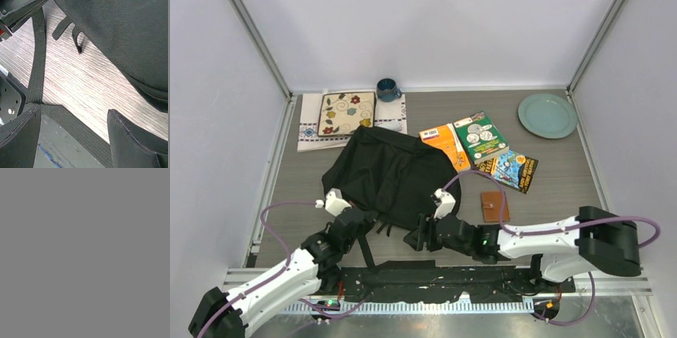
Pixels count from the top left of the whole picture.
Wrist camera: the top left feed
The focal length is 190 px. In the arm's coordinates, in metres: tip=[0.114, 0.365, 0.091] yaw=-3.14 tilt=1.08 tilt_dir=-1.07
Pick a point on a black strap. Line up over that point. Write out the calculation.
Black strap: at (37, 55)
Spot straight below the gripper: (121, 107)
Gap right in the image ≈ -0.139 m
Gap up in the image ≈ 0.071 m
Image right, in the arm's axes = (cos(yaw), sin(yaw)) = (cos(-3.14), sin(-3.14)) = (-1.000, -0.002)
Image up, in the arm's axes = (-sin(yaw), cos(yaw)) = (0.002, -1.000)
Move = gap right * image right + gap up * image up = -0.139 * (-1.000, -0.002) + 0.071 * (0.002, -1.000) = (0.139, -0.071) m
Goal = tip + move = (0.114, 0.365) + (0.139, -0.071) = (0.253, 0.294) m
Length of the move = sqrt(0.139^2 + (-0.071)^2) = 0.156 m
Lined up to begin with (within 0.02 m)? 0.156 >= 0.02, so no
